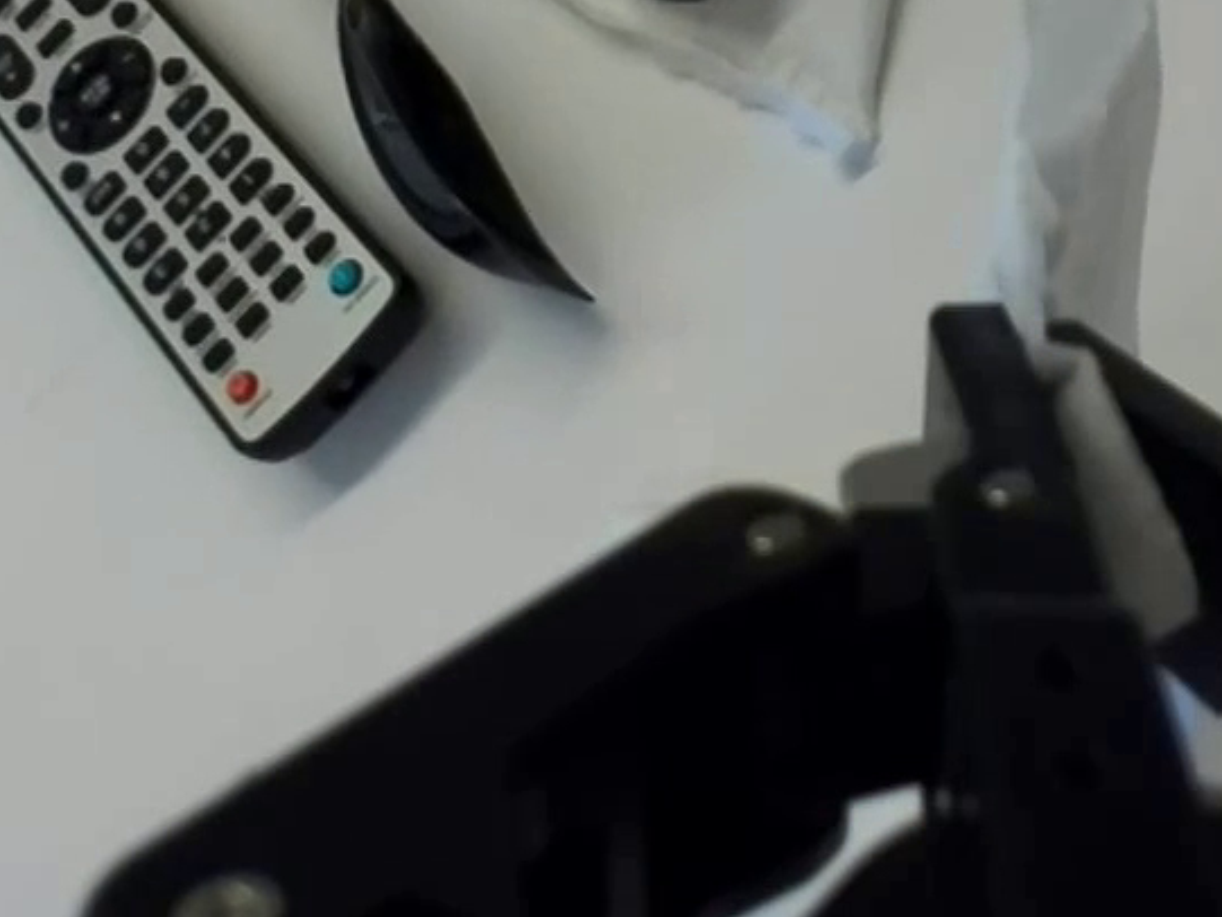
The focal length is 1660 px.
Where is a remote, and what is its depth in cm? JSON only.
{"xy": [263, 283], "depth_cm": 36.0}
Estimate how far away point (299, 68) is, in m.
0.40
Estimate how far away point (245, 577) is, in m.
0.36
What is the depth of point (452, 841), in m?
0.09
